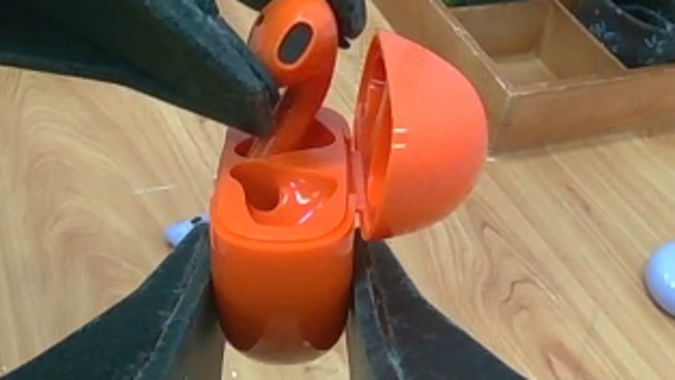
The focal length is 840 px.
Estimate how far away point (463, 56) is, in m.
0.52
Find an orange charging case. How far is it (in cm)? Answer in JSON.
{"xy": [295, 192], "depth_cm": 12.3}
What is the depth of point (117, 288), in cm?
39.9
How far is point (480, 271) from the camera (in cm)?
44.0
